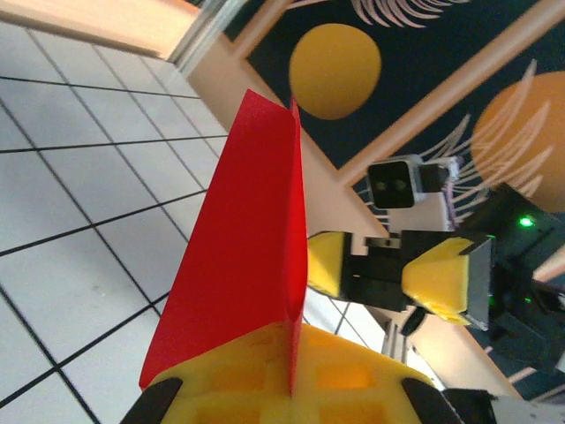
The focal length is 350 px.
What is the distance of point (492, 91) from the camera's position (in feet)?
1.938

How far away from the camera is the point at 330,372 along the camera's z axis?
0.071 m

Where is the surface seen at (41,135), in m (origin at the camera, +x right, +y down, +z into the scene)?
(-0.257, -0.084, 0.372)

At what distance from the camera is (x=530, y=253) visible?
30.8 centimetres

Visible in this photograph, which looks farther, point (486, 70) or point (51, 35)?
point (486, 70)

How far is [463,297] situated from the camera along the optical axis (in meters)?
0.200

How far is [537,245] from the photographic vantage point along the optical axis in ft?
1.001

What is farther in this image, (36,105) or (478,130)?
(478,130)

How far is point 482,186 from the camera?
627 mm

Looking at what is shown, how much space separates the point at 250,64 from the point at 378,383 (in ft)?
2.492

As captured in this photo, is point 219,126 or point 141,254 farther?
point 219,126

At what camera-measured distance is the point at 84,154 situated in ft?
1.310

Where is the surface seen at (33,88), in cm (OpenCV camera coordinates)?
(-28.9, -14.6, 40.3)

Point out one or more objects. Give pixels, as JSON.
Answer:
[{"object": "paper", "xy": [248, 256]}]

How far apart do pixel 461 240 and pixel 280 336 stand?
0.192 meters

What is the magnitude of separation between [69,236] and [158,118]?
0.957 ft

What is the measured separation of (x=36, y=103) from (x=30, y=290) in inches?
9.21

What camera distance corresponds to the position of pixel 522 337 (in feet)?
1.008
